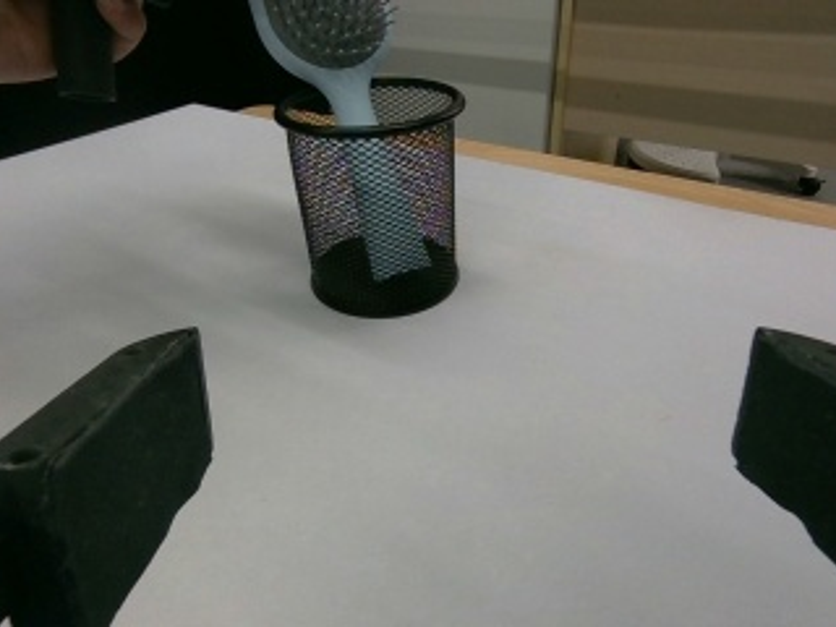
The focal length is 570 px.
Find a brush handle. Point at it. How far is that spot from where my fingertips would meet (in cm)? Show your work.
Where the fingertips would meet: pixel (464, 346), depth ≈ 11.2 cm
Brush handle: pixel (79, 30), depth ≈ 26.0 cm
Ahead = object depth − fingertip depth = 26.0 − 11.2 = 14.8 cm
Right of the fingertips ≈ -16.6 cm
Down from the fingertips ≈ -13.7 cm
Total distance = √(ahead² + right² + down²) = √(14.8² + (-16.6)² + (-13.7)²) = 26.1 cm
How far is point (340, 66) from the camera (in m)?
0.27
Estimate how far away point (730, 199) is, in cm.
43.9
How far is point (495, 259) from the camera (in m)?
0.34
